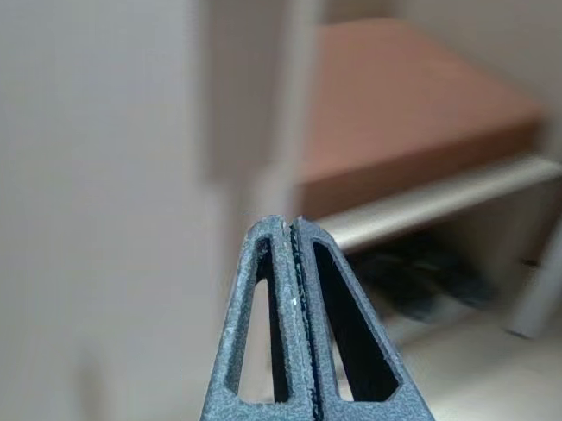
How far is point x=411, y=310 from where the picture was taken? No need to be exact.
46 inches

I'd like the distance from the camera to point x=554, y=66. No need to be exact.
40 inches

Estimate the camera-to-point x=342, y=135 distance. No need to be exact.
34 inches

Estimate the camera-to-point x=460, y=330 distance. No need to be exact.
49 inches

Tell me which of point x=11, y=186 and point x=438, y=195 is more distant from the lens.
Point x=438, y=195

